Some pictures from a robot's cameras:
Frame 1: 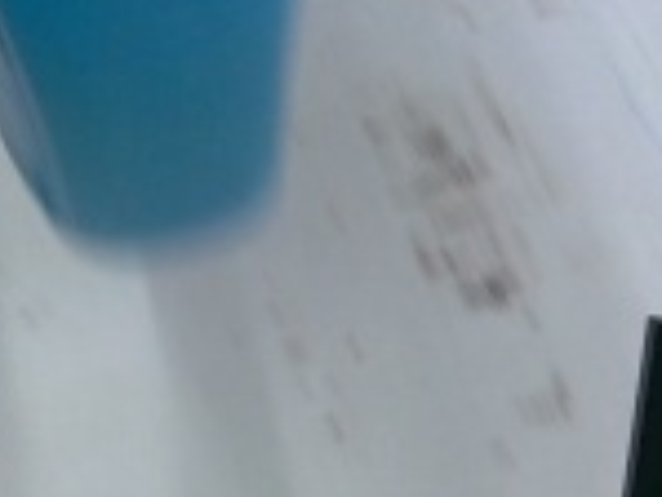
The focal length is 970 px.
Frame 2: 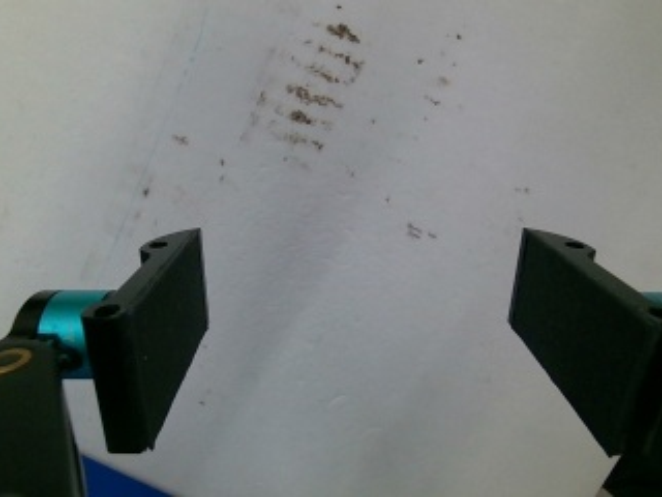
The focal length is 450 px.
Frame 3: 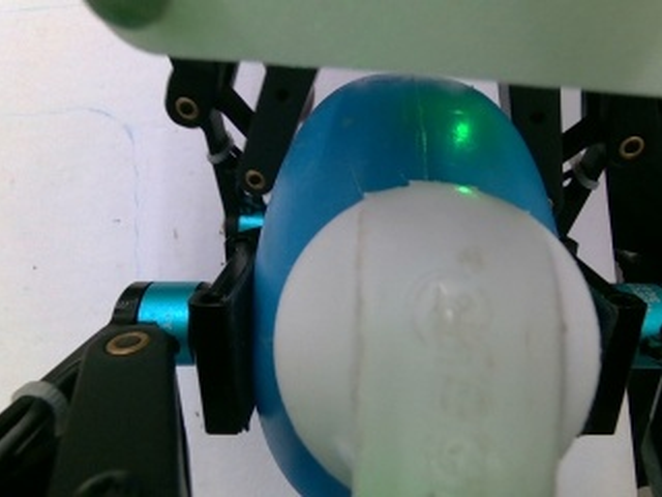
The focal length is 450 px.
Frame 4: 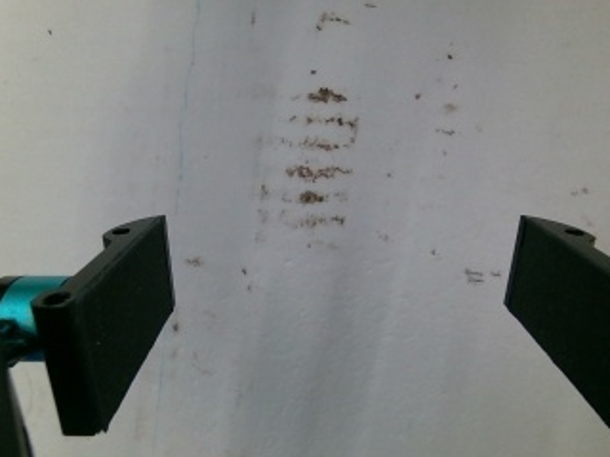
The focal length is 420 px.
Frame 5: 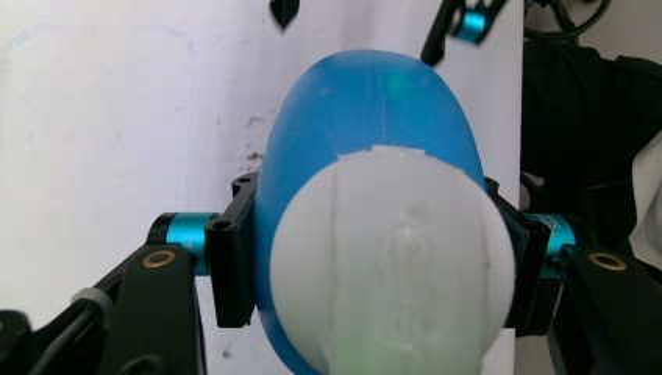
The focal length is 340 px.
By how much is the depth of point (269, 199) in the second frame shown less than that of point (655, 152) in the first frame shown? 5.8 cm.
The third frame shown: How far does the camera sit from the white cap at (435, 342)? 5.5 cm.
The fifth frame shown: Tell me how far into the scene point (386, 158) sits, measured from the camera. 6.5 cm.
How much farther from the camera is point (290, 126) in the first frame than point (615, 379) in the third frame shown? 19.6 cm.
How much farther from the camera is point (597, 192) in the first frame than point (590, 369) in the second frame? 19.4 cm.
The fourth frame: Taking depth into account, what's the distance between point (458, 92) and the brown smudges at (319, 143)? 6.5 cm.
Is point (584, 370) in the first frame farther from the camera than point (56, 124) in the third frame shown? No.
